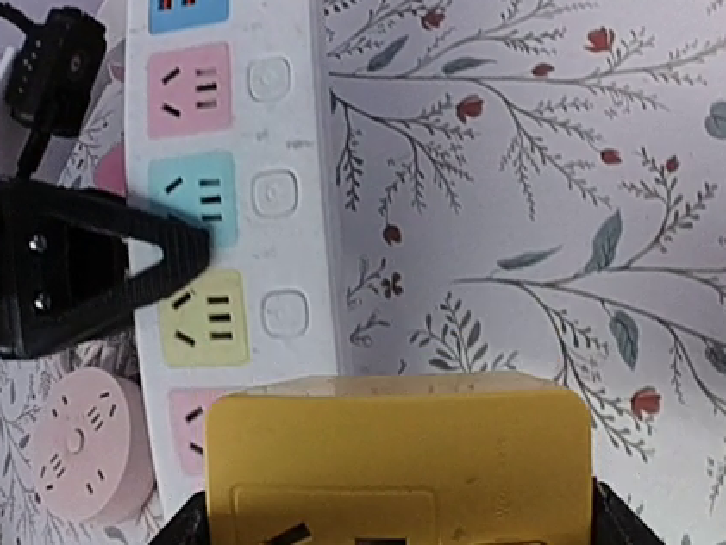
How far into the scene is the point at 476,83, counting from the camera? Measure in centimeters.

28.4 cm

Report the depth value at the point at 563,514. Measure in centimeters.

7.5 cm

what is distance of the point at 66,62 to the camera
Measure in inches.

8.5 in

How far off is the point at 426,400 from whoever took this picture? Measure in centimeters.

7.7 cm

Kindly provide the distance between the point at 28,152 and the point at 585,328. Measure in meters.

0.243 m

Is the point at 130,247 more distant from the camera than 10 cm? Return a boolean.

true

